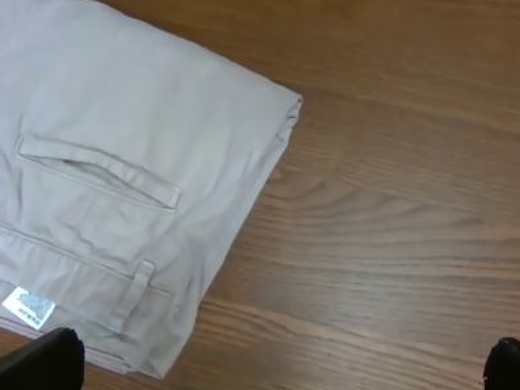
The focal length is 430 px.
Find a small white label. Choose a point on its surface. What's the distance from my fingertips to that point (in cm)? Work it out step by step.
Where the fingertips would meet: pixel (283, 353), depth ≈ 9.5 cm
Small white label: pixel (33, 307), depth ≈ 32.3 cm
Forward = object depth - fingertip depth = 32.3 - 9.5 = 22.8 cm
Right of the fingertips ≈ -19.3 cm
Down from the fingertips ≈ 4.7 cm
Distance = √(forward² + right² + down²) = √(22.8² + (-19.3)² + 4.7²) = 30.2 cm
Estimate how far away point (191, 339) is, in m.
0.349
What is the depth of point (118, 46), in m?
0.358
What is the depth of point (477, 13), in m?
0.434
